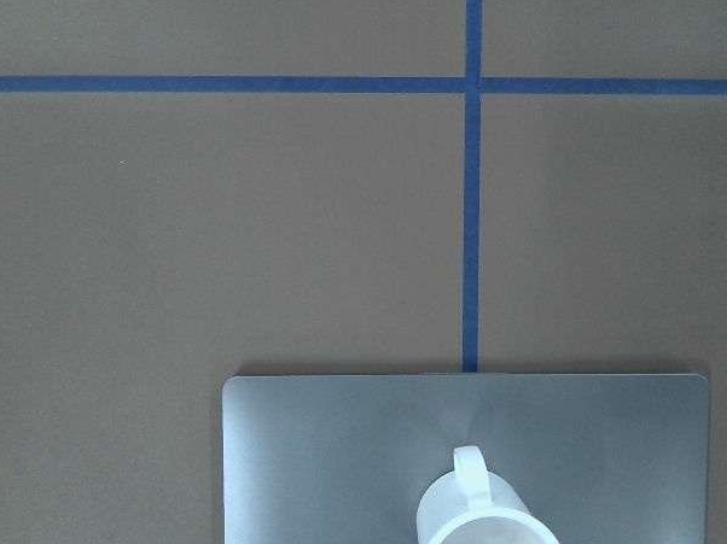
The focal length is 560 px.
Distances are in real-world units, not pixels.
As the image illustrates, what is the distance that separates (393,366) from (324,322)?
0.170ft

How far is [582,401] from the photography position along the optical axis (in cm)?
35.1

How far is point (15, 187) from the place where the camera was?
0.353 metres

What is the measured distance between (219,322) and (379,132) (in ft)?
0.516

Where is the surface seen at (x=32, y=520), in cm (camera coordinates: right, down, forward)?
(-21.4, 16.1, 36.4)

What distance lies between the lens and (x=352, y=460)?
35.4 centimetres

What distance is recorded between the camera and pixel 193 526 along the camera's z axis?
36.4 cm

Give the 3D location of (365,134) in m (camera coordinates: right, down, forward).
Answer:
(0.001, -0.086, 0.351)

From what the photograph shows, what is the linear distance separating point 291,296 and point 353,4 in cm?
18.6

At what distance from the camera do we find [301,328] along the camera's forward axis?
1.173ft

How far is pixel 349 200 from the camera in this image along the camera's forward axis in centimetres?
35.3

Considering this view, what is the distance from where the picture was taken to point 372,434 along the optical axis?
35.3cm

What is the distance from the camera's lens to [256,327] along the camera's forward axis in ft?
1.173

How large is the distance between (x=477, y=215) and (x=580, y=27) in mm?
133

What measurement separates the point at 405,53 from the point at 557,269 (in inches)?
6.52

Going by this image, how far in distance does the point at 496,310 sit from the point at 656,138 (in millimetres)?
147

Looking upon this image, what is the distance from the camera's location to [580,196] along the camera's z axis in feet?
1.155

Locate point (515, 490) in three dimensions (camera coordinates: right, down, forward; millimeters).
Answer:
(95, 138, 354)
